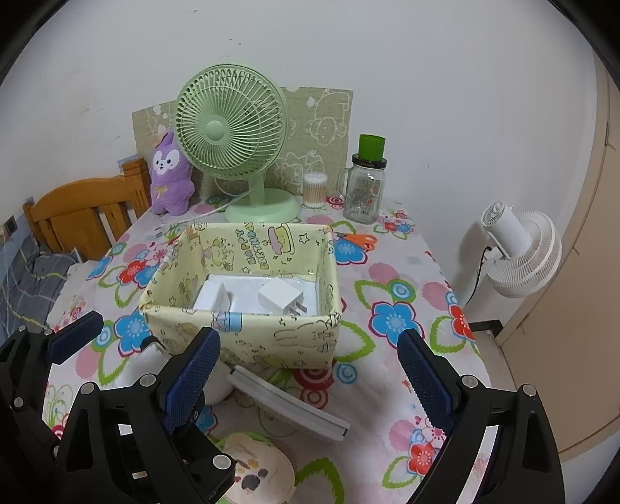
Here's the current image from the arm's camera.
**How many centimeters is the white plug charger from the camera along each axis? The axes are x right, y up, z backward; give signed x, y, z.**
(-3.3, -4.0, -29.5)

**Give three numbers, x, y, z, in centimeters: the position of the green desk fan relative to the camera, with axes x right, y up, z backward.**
(-11.9, 19.8, -32.7)

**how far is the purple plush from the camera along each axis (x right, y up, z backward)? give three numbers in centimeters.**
(-33.2, 21.6, -47.1)

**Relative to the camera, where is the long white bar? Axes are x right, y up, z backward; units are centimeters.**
(-1.8, -12.2, -18.6)

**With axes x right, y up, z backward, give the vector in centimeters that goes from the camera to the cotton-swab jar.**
(1.6, 17.1, -52.7)

